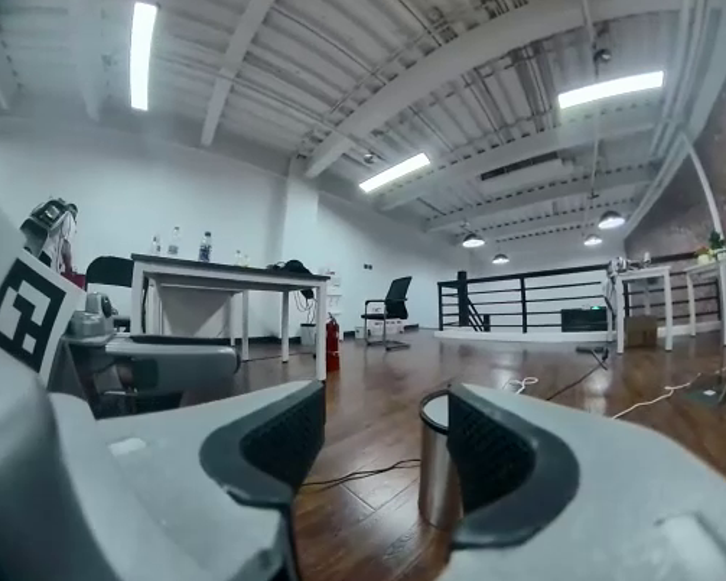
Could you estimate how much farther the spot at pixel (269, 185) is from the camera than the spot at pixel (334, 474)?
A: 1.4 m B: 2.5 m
B
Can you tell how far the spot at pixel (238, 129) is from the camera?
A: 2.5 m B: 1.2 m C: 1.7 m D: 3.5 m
A
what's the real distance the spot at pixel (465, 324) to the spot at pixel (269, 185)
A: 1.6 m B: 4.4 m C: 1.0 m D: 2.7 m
B
